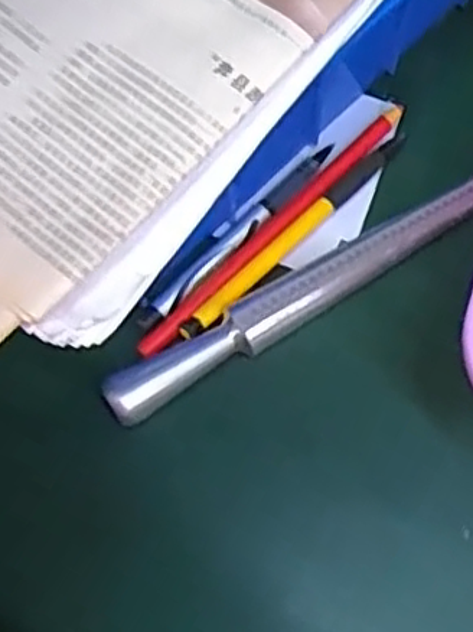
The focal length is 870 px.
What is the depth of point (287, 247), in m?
0.390
